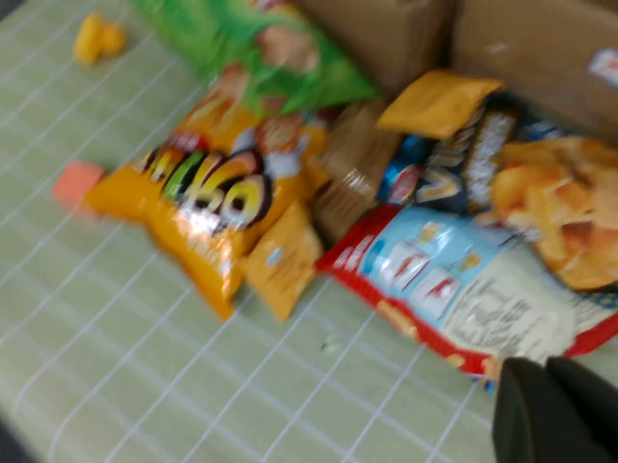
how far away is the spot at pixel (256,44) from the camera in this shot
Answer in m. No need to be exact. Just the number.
0.44
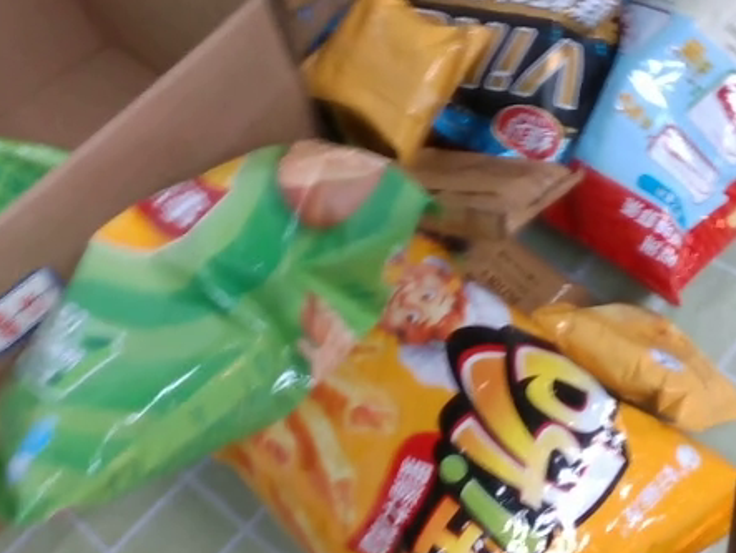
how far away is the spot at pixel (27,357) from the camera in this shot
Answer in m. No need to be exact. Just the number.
0.35
